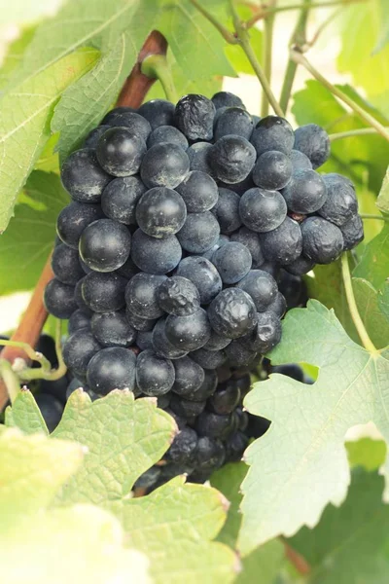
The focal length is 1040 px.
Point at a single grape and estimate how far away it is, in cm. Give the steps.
Location: (84, 176)
Edge pixels: (76, 150), (91, 201)
Size in the image = √((91 - 76)² + (201 - 150)²) = 53 px
Real size ≈ 1.6 cm
Depth = focal length · real size / size in the image = 1040 · 1.6 / 53 = 31.4 cm
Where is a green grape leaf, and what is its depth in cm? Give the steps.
Location: (113, 443)
Edge pixels: (68, 502), (145, 398)
Size in the image = √((145 - 68)² + (502 - 398)²) = 129 px
Real size ≈ 3.6 cm
Depth = focal length · real size / size in the image = 1040 · 3.6 / 129 = 29.0 cm
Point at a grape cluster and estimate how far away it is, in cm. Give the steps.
Location: (191, 258)
Edge pixels: (150, 471), (234, 97)
Size in the image = √((234 - 150)² + (471 - 97)²) = 383 px
Real size ≈ 11.6 cm
Depth = focal length · real size / size in the image = 1040 · 11.6 / 383 = 31.5 cm
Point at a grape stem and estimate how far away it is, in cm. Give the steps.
Location: (355, 308)
Edge pixels: (341, 256), (372, 354)
Size in the image = √((372 - 341)² + (354 - 256)²) = 103 px
Real size ≈ 3.3 cm
Depth = focal length · real size / size in the image = 1040 · 3.3 / 103 = 33.3 cm
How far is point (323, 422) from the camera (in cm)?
31.2
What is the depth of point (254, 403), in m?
0.314
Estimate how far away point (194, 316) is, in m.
0.307
